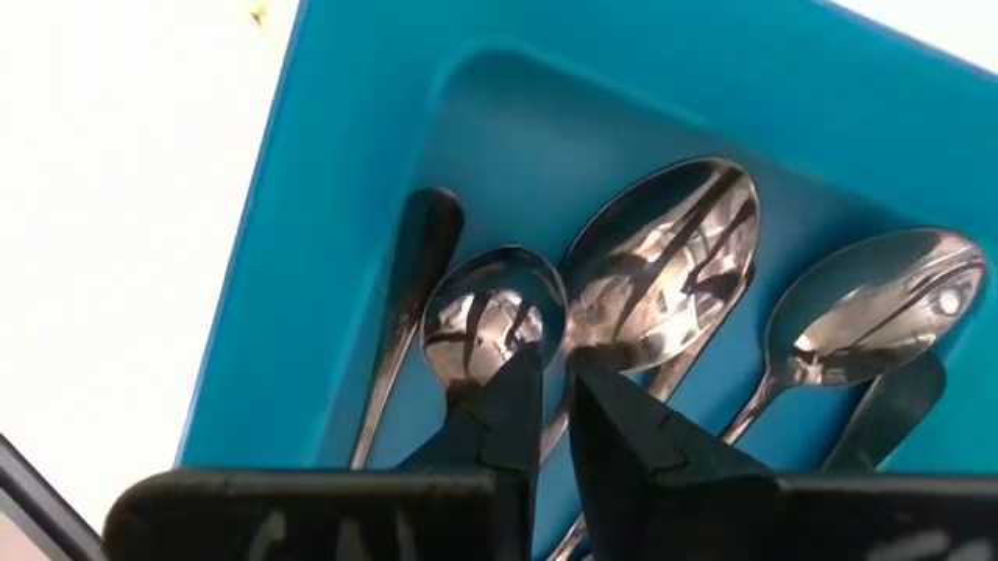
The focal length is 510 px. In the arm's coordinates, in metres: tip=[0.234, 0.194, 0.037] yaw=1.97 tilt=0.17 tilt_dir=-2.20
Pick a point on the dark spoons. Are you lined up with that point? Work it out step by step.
Dark spoons: at (655, 296)
Where the gripper would land: (554, 347)
Gap right in the image ≈ 0.023 m
Gap up in the image ≈ 0.013 m
Image right, in the arm's axes = (cos(yaw), sin(yaw)) = (cos(1.97), sin(1.97)) = (-0.389, 0.921)
Image up, in the arm's axes = (-sin(yaw), cos(yaw)) = (-0.921, -0.389)
Move = gap right * image right + gap up * image up = 0.023 * (-0.389, 0.921) + 0.013 * (-0.921, -0.389) = (-0.021, 0.016) m
Goal = tip + move = (0.234, 0.194) + (-0.021, 0.016) = (0.213, 0.210) m
Length of the move = sqrt((-0.021)^2 + 0.016^2) = 0.026 m
Lined up (within 0.02 m)? 0.026 >= 0.02, so no
